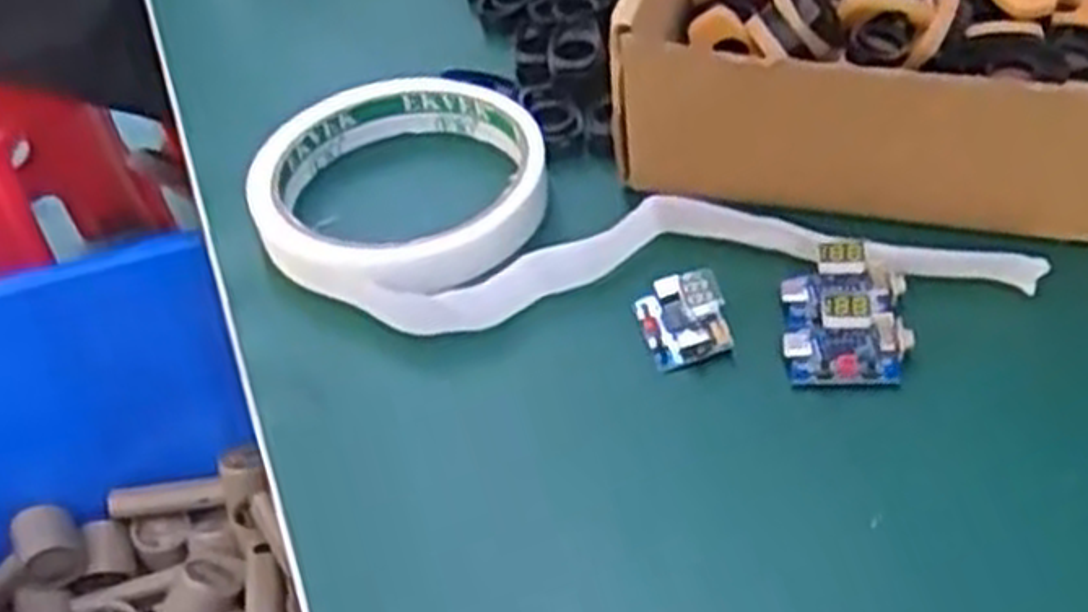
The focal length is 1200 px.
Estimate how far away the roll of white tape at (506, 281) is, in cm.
36.9
